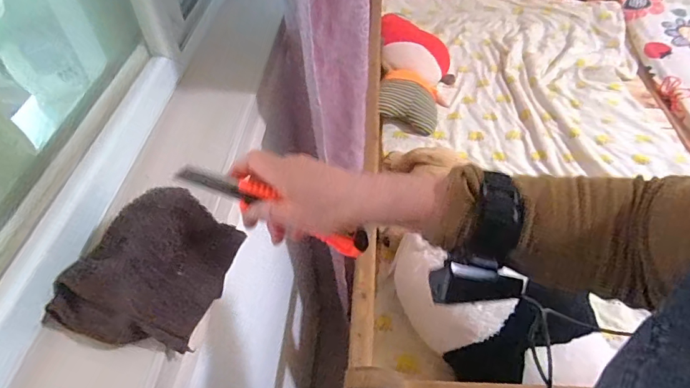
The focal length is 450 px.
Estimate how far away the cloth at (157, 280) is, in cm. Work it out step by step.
Opposite edges: (187, 189), (101, 343)
True span: about 15.7 cm
Apparent span = sqrt((187 - 101)^2 + (343 - 189)^2) = 176 px
Distance from the camera = focal length * true span / apparent span = 450 * 15.7 / 176 = 40.1 cm
